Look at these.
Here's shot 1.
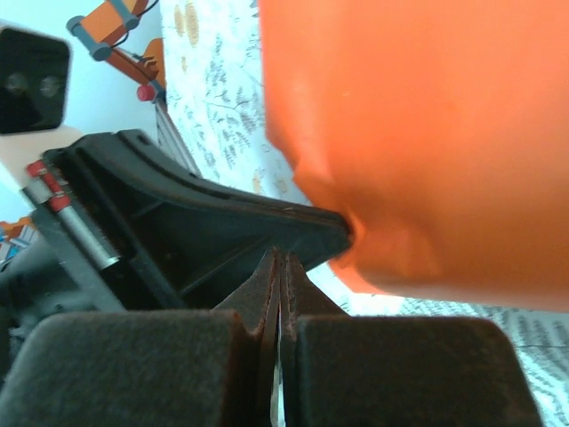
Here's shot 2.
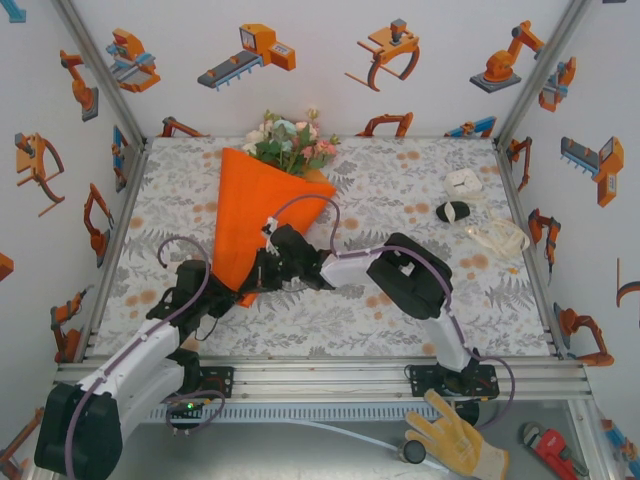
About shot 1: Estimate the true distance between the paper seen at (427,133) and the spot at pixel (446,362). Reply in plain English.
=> I get 97 millimeters.
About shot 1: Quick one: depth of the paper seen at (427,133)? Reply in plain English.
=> The paper seen at (427,133) sits about 115 millimeters away.
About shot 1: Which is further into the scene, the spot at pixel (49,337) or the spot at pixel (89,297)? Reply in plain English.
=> Farther: the spot at pixel (89,297)
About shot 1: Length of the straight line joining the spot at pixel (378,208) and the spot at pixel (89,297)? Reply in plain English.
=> They're about 124 millimeters apart.
